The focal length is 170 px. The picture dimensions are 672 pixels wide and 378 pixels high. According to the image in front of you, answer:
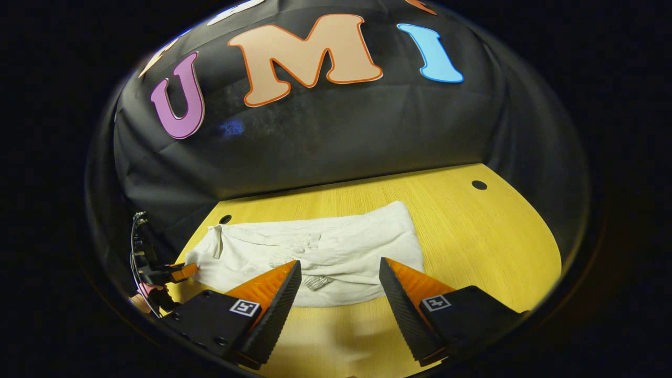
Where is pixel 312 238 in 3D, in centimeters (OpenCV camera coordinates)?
(-5.7, 12.1, 38.0)

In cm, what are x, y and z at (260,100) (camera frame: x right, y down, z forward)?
(-20.5, -28.5, 35.2)

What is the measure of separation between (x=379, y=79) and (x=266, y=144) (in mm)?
386

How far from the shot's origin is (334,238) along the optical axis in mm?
341

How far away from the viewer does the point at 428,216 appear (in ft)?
1.212

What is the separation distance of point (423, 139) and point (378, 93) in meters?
0.214

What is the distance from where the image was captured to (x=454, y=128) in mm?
413

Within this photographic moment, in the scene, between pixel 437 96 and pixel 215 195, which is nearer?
pixel 437 96

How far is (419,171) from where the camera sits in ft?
1.790

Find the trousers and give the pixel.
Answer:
(341, 236)

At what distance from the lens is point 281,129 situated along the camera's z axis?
16.64 inches

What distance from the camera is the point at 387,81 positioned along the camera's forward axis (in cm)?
34.3

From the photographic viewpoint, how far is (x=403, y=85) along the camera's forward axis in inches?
13.71

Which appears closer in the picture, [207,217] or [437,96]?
[437,96]

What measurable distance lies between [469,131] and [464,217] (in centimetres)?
35.4

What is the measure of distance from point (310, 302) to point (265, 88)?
56.2 centimetres

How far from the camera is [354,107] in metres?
0.395

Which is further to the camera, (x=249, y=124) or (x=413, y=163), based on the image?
(x=413, y=163)
